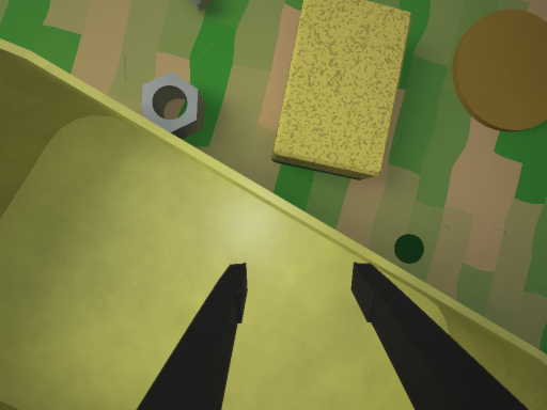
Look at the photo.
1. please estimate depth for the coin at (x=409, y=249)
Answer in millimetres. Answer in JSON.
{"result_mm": 163}
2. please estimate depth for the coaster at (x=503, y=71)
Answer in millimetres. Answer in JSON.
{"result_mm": 166}
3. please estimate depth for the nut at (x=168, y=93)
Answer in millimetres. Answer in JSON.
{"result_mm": 146}
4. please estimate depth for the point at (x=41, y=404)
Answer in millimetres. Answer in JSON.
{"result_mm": 146}
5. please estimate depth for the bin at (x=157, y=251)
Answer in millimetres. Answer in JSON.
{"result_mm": 151}
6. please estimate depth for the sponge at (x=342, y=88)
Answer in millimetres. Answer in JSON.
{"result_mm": 135}
